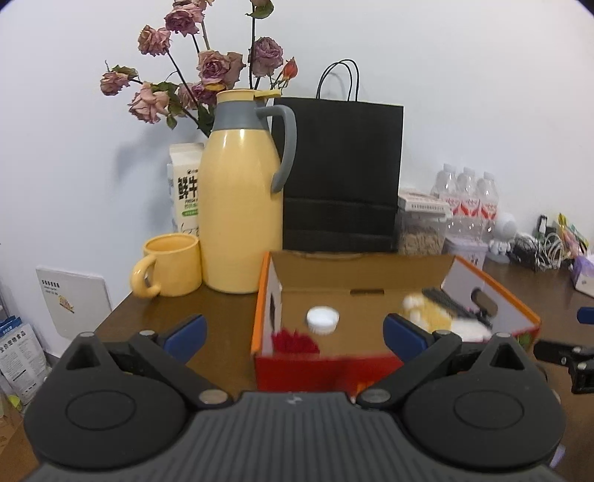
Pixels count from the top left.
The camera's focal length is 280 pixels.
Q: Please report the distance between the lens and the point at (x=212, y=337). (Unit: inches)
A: 12.8 inches
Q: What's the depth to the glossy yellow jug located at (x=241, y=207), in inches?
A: 15.2 inches
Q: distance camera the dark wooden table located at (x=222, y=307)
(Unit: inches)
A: 15.4 inches
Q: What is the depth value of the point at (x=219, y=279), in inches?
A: 16.6 inches
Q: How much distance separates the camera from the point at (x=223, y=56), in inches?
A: 13.7 inches
